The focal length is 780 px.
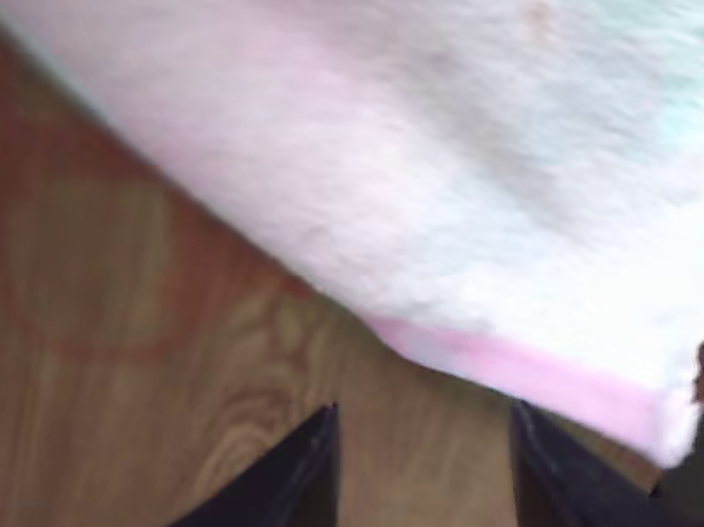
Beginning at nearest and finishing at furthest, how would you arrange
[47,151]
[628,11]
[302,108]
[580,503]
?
1. [580,503]
2. [628,11]
3. [302,108]
4. [47,151]

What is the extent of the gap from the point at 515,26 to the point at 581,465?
0.09m

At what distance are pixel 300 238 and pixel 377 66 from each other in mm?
44

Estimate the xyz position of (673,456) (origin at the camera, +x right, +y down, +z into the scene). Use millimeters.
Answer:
(70, 42, 168)

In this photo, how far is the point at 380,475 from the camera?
218 millimetres

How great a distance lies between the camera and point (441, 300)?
18.0cm

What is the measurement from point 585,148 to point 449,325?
0.05 metres

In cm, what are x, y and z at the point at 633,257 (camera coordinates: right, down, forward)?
(6.2, -0.1, 16.8)

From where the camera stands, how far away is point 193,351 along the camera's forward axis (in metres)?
0.21

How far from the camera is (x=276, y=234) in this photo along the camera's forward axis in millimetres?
184

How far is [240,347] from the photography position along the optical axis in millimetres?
210

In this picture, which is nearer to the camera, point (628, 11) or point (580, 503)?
point (580, 503)

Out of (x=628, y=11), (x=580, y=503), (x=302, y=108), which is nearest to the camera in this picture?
(x=580, y=503)

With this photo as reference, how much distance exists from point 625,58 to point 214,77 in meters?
0.09

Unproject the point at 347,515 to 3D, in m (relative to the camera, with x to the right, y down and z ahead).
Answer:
(-0.001, 0.072, 0.227)

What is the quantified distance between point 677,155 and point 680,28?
26mm

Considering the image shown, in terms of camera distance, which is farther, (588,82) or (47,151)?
(47,151)

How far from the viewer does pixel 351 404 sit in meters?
0.21

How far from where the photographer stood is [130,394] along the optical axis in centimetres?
22.4

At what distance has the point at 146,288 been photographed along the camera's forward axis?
20.8 cm

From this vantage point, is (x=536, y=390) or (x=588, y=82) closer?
(x=588, y=82)

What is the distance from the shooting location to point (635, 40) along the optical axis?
15.0 cm

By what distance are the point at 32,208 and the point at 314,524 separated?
0.13 meters
